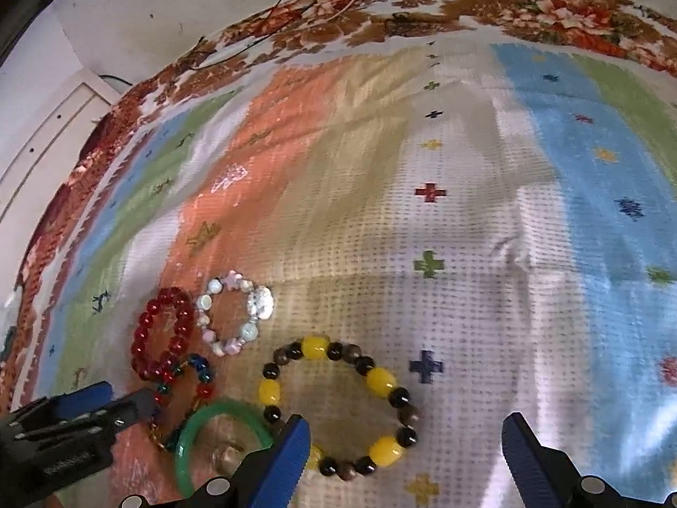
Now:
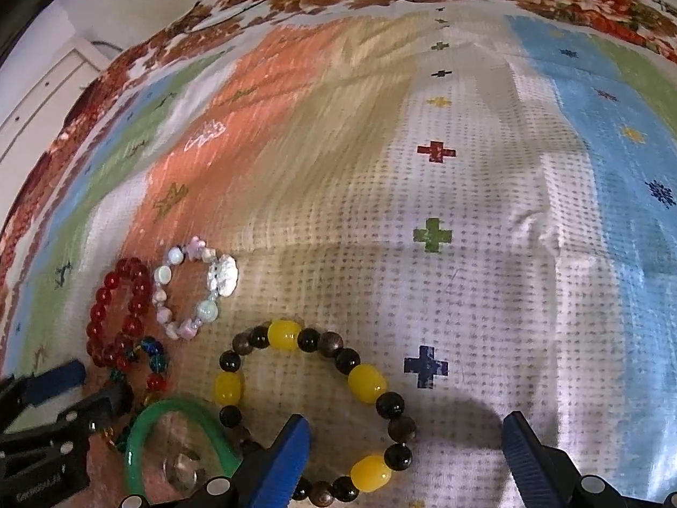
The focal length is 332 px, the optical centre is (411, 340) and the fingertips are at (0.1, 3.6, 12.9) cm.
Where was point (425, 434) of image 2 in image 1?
[427, 419]
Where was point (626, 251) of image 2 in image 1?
[593, 264]
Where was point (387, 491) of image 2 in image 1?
[399, 466]
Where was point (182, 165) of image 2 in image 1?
[211, 205]
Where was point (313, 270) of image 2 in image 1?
[335, 296]
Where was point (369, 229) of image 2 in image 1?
[378, 262]
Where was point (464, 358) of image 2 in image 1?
[456, 358]
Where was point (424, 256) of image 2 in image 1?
[422, 281]
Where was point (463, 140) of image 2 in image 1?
[452, 179]
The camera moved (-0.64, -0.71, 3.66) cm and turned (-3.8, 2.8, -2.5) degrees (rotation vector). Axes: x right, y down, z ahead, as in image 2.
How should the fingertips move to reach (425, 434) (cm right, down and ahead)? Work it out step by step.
Same point in image 1: (427, 419)
Lens distortion: small
Corrected for the turn = (427, 419) rotated by (3.8, -2.8, 2.5) degrees = (408, 396)
Shift in y = 396 - 434 = -38 px
Pixels from centre = 396 - 340 = 56 px
Depth = (focal length · move down - pixels from centre · move ahead) / shift = (332 · (-0.71) - 56 · 3.66) / (-38) = (-235.72 - 204.96) / (-38) = -440.68 / (-38) = 11.6 cm
Right of the camera = (x - centre x) · depth / focal length = (425 - 411) · 11.6 / 332 = 0.5 cm
Down from the camera = (y - centre y) · depth / focal length = (434 - 340) · 11.6 / 332 = 3.3 cm
From the fingertips = (right, down, depth) - fingertips = (0.5, 3.3, 11.6) - (0.1, 3.6, 12.9) = (0.4, -0.3, -1.3) cm
Between the fingers? yes
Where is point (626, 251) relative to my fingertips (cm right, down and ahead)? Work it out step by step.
Same point in image 1: (593, 264)
Lens distortion: too large to triangulate
Depth ≈ 13.3 cm
Right of the camera ≈ 10.5 cm
Down from the camera ≈ -4.4 cm
From the fingertips = (right, down, depth) - fingertips = (10.5, -4.4, 13.3) - (0.1, 3.6, 12.9) = (10.4, -8.0, 0.4) cm
Between the fingers? no
